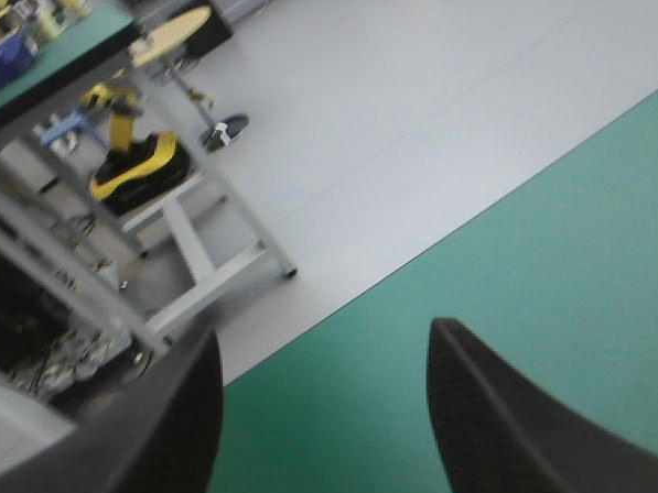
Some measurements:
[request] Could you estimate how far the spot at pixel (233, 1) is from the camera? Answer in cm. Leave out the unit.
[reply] 509.5
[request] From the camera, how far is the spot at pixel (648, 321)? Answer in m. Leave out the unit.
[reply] 0.495
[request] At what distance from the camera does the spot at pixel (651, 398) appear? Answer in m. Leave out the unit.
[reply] 0.448
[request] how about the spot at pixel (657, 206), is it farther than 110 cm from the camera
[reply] Nope
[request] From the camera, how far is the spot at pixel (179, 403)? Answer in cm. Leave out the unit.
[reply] 9.1
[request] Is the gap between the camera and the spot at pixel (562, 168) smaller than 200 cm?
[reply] Yep
